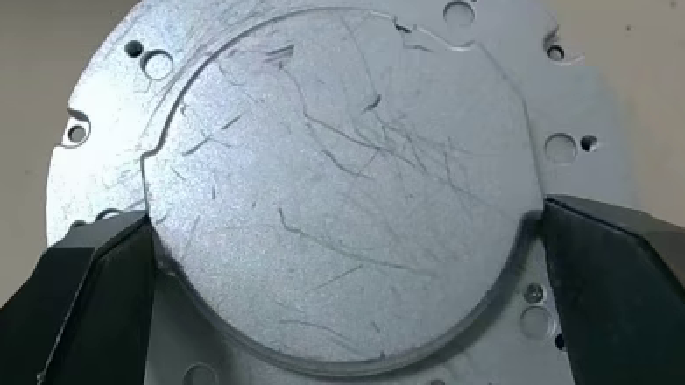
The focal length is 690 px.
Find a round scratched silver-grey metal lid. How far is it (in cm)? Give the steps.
Pixel: (331, 203)
Endpoints: (157, 246), (630, 165)
Apparent size = sqrt((630 - 157)^2 + (246 - 165)^2) = 480 px
True size ≈ 7.3 cm
Distance from the camera = focal length * true size / apparent size = 690 * 7.3 / 480 = 10.5 cm
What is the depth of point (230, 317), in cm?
9.7
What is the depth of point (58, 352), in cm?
6.6
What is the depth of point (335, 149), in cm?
10.1
